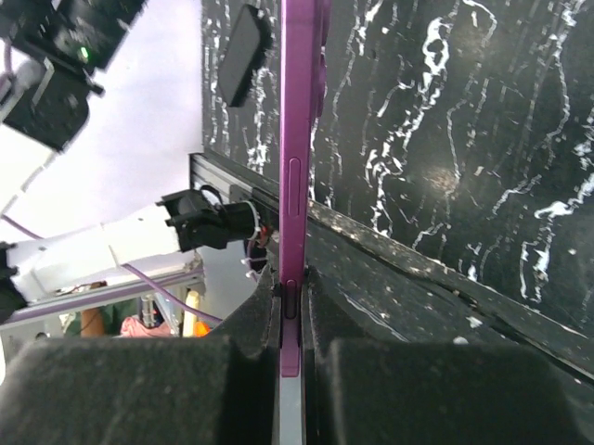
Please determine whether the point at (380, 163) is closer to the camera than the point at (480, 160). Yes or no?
No
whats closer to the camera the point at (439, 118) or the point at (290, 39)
point at (290, 39)
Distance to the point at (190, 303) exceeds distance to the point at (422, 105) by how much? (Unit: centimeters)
62.9
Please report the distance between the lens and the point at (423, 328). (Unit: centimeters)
36.1
